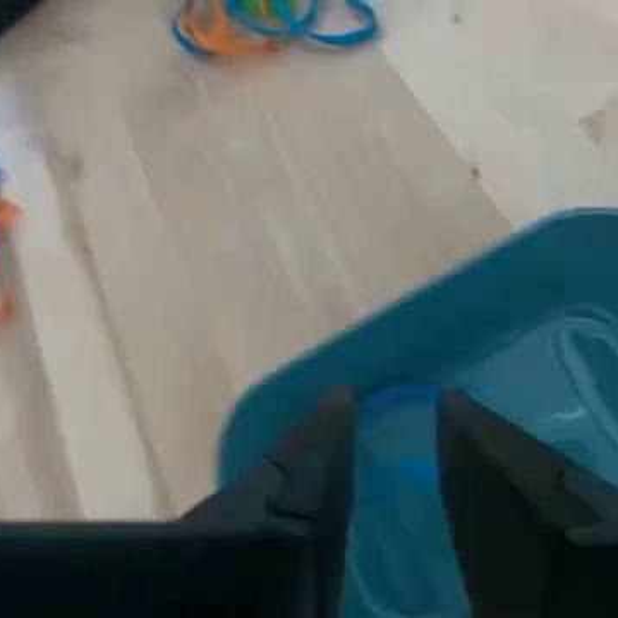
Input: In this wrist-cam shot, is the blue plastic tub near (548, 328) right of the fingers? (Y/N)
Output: Y
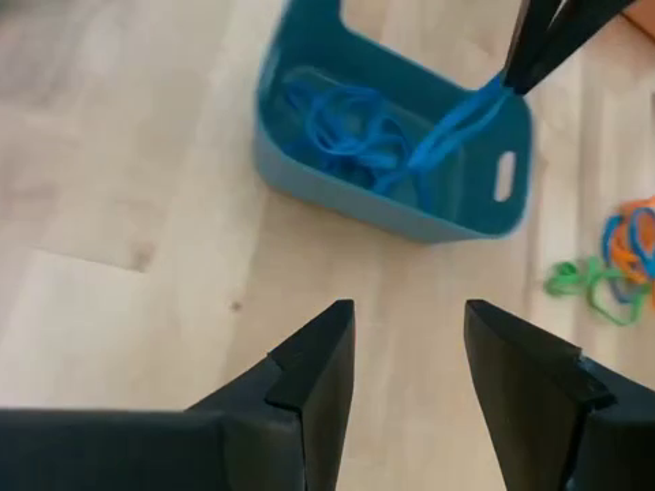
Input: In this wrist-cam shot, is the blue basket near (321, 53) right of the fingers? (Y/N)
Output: N
